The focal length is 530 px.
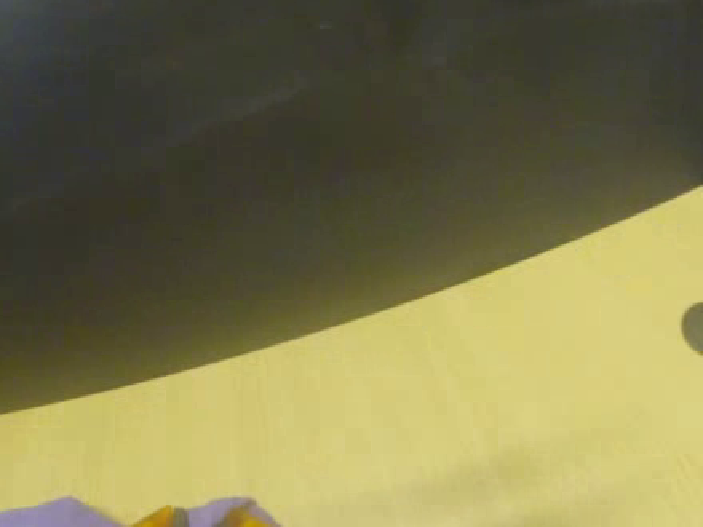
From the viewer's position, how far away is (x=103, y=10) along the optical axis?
19.7 cm

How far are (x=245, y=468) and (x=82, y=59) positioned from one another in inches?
10.74

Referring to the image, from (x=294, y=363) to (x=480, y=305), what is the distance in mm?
138

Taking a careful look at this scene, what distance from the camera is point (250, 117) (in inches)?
9.97

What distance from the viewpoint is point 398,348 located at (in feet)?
1.104

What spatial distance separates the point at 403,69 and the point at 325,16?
0.054 meters

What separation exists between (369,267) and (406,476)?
14.9 cm

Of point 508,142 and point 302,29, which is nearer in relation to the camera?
point 302,29

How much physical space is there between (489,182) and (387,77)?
10.5 centimetres

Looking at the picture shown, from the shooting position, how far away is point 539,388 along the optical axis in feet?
0.949

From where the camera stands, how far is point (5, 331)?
287 millimetres

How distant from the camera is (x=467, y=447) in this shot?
10.49 inches

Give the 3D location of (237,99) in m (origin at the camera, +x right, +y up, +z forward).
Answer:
(-0.054, 0.096, 0.246)

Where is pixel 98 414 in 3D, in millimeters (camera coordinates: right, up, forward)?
(-178, -127, 323)

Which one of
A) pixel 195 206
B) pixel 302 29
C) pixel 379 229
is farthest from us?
pixel 379 229

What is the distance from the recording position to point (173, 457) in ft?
0.941

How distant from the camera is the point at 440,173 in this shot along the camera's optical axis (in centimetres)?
30.7

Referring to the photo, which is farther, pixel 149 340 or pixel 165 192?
pixel 149 340

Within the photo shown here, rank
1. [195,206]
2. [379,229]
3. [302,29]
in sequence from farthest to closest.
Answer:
[379,229] > [195,206] > [302,29]

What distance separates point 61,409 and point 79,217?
188mm

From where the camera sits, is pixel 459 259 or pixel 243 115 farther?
pixel 459 259

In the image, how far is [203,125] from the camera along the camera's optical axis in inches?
9.77

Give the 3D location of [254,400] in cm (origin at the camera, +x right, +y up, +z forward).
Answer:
(-6.0, -10.2, 32.0)
